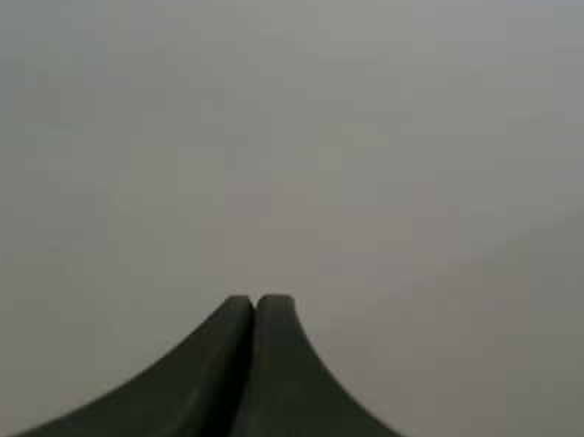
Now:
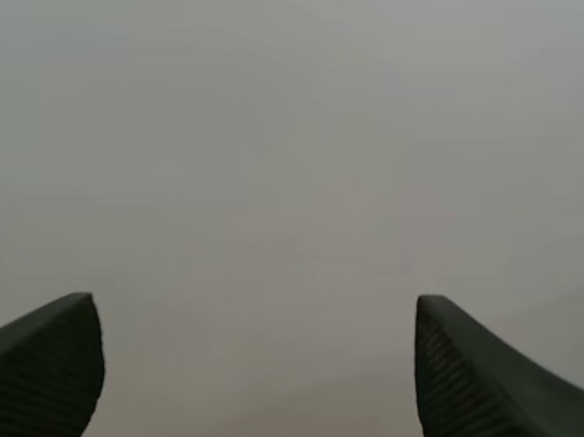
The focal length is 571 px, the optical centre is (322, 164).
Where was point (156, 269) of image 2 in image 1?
[71, 265]
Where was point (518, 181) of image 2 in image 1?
[439, 149]
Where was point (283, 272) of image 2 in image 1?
[207, 258]
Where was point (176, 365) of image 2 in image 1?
[103, 364]
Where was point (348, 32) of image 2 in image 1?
[254, 2]
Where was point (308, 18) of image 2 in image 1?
out of view
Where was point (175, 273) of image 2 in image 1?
[92, 268]
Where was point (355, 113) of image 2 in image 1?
[268, 88]
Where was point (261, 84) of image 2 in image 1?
[166, 61]
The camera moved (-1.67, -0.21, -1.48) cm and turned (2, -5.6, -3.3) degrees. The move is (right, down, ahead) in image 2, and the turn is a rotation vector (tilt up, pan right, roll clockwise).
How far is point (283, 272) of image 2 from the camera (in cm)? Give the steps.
Match in image 1: (207, 258)
Lens distortion: small
Corrected for the turn = (207, 258) rotated by (-2, 5.6, 3.3) degrees = (258, 272)
Parallax in x = 258 − 283 = -25 px
Pixels from centre = 258 − 322 = -64 px
Depth = (focal length × move right − pixels from centre × move ahead) / parallax = (571 × (-1.67) − (-64) × (-1.48)) / (-25) = (-953.57 − 94.72) / (-25) = -1048.29 / (-25) = 41.9 cm
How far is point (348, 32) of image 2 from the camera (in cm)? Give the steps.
Match in image 1: (254, 2)
Lens distortion: small
Corrected for the turn = (254, 2) rotated by (-2, 5.6, 3.3) degrees = (319, 22)
Parallax in x = 319 − 348 = -29 px
Pixels from centre = 319 − 322 = -3 px
Depth = (focal length × move right − pixels from centre × move ahead) / parallax = (571 × (-1.67) − (-3) × (-1.48)) / (-29) = (-953.57 − 4.44) / (-29) = -958.01 / (-29) = 33.0 cm
